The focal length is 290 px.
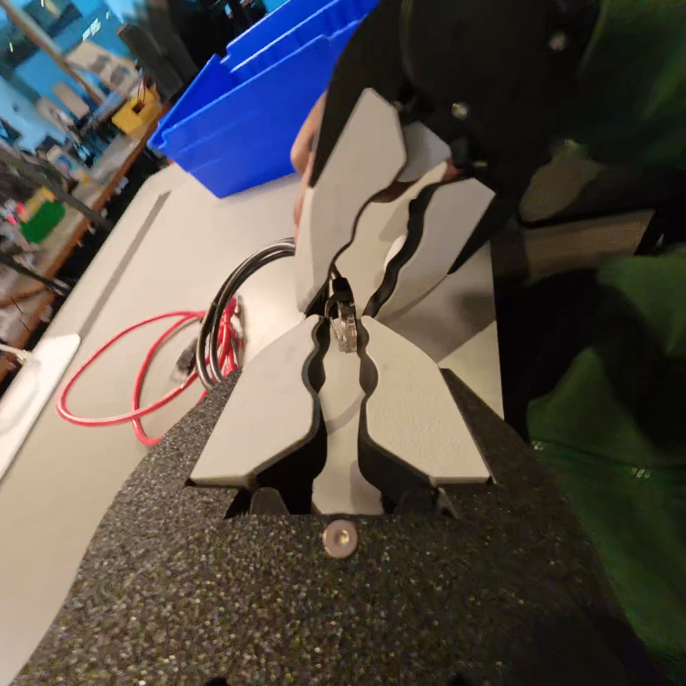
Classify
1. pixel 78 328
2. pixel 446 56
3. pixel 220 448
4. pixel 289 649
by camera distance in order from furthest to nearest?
pixel 78 328, pixel 446 56, pixel 220 448, pixel 289 649

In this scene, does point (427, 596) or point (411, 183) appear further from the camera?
point (411, 183)

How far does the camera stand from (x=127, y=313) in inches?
16.62

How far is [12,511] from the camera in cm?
32.4

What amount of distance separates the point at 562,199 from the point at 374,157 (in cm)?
28.8

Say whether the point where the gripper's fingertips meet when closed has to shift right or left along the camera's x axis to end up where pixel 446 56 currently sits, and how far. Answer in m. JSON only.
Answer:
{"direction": "right", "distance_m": 0.038}

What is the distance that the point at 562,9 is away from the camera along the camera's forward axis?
105mm

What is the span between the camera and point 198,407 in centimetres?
8.0

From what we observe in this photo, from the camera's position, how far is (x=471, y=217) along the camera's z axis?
0.443 feet

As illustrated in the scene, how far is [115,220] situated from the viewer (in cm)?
172.8

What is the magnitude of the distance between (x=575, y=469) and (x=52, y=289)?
1958 millimetres

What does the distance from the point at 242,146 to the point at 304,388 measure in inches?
15.23

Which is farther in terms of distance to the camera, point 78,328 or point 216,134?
point 78,328

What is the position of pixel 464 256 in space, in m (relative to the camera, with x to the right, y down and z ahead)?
(0.060, -0.043, 0.142)

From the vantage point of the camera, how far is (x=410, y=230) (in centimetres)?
14.6

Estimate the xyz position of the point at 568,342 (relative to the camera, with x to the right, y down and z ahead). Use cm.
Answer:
(18.6, -0.1, 23.7)

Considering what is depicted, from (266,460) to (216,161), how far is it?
44.2cm

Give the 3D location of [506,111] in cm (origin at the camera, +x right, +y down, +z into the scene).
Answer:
(6.6, -9.3, 11.6)

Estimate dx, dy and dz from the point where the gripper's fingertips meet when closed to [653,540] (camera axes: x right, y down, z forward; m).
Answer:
(0.182, 0.125, 0.024)

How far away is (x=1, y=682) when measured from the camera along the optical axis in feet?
0.73

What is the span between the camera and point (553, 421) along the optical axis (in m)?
0.21

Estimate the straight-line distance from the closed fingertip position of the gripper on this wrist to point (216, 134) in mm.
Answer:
345

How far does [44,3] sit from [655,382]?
29.612 feet

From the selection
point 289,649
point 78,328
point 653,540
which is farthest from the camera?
point 78,328

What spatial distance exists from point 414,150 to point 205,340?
162 mm

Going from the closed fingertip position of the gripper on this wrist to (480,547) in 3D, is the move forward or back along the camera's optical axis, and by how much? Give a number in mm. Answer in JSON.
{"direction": "back", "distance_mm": 95}

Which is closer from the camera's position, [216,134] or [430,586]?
[430,586]
